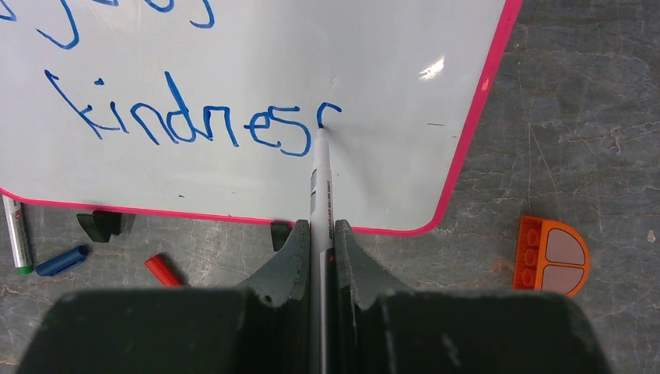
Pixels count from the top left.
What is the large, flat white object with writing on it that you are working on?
A whiteboard
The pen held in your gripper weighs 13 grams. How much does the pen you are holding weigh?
13 grams
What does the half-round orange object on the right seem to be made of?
Plastic, it seems
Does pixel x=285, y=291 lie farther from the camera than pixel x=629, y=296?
No
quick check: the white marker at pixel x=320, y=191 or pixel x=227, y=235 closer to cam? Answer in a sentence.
Of the white marker at pixel x=320, y=191 and pixel x=227, y=235, nearest the camera position is the white marker at pixel x=320, y=191.
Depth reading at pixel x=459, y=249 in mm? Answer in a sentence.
Looking through the camera, pixel x=459, y=249 is about 282 mm away.
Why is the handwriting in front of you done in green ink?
It isn't; the ink is blue.
